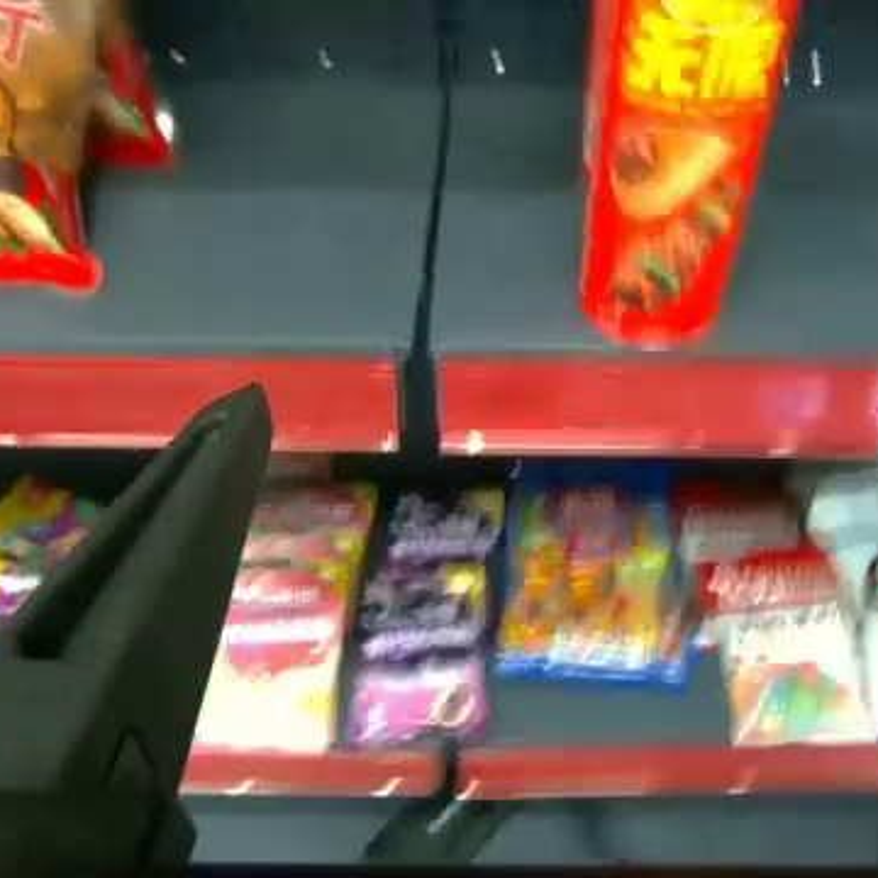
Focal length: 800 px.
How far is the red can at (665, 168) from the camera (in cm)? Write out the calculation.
Real size ≈ 6.6 cm
Edges: (586, 162), (756, 176)
Apparent size = sqrt((756 - 586)^2 + (176 - 162)^2) = 171 px
Depth = focal length * real size / apparent size = 800 * 6.6 / 171 = 30.9 cm
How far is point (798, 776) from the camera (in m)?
0.673
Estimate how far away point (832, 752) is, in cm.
66.6
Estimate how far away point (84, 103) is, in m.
0.413
